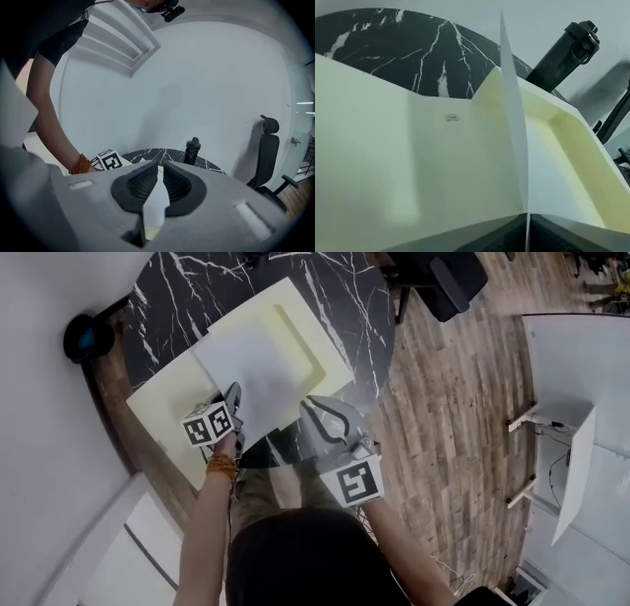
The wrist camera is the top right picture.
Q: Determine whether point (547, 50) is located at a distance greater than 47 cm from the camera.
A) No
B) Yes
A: B)
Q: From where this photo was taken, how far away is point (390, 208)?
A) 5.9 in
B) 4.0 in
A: B)
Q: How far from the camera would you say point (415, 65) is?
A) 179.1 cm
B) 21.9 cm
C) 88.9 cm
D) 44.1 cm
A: B)
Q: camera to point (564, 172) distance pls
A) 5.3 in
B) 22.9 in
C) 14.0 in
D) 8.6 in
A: D)
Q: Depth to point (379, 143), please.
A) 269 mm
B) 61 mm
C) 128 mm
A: C)
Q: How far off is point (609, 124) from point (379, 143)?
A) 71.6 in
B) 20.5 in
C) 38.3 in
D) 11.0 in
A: C)
